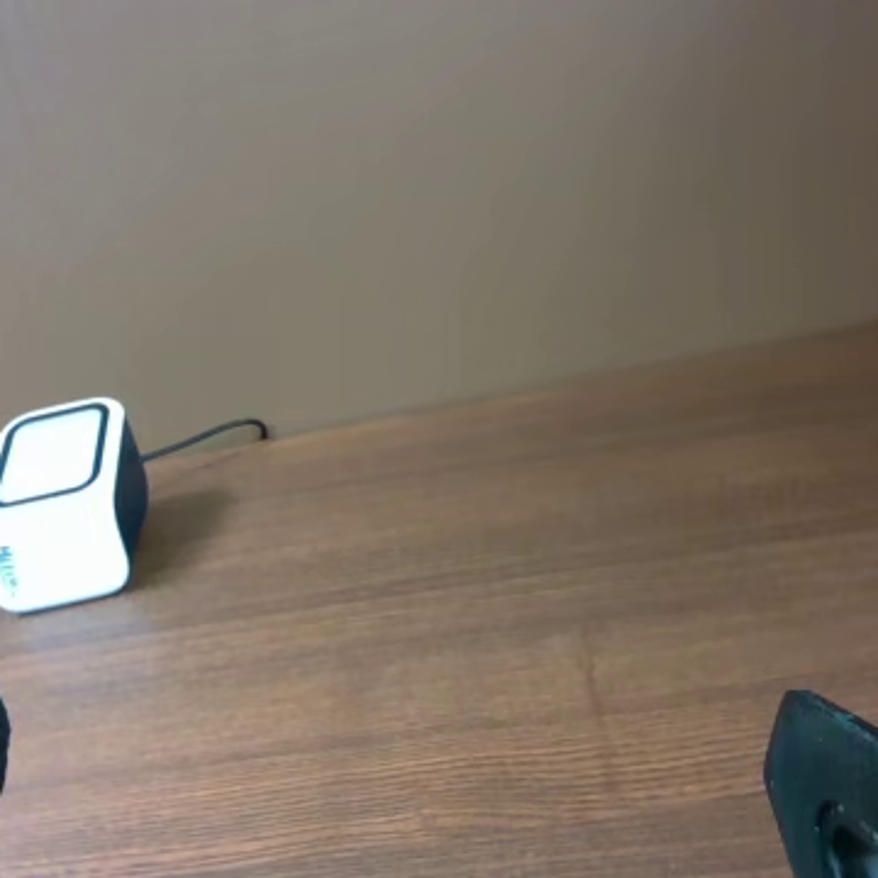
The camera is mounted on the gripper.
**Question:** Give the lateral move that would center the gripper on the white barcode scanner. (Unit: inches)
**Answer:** 7.7 inches to the left

